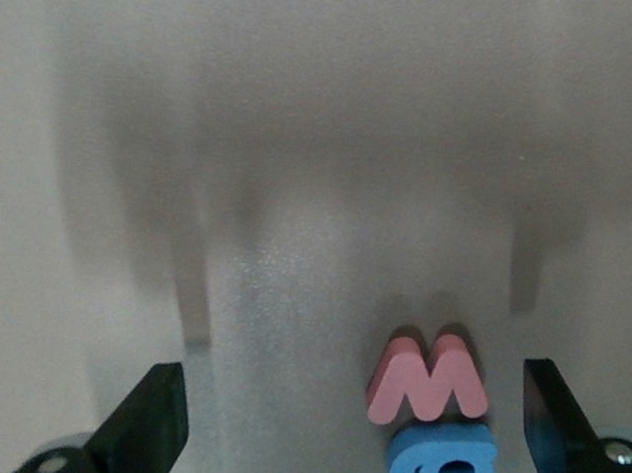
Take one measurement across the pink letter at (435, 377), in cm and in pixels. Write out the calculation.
Actual size: about 3.1 cm
Endpoints: (372, 381), (477, 375)
Size in pixels = sqrt((477 - 372)^2 + (381 - 375)^2) = 105 px
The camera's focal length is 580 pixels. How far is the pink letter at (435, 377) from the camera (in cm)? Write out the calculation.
Depth = focal length * actual size / size in pixels = 580 * 3.1 / 105 = 17.1 cm
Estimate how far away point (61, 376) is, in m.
0.162
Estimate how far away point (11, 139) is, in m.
0.142
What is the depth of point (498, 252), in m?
0.166
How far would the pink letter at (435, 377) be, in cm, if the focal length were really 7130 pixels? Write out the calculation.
Depth = focal length * actual size / size in pixels = 7130 * 3.1 / 105 = 210.5 cm
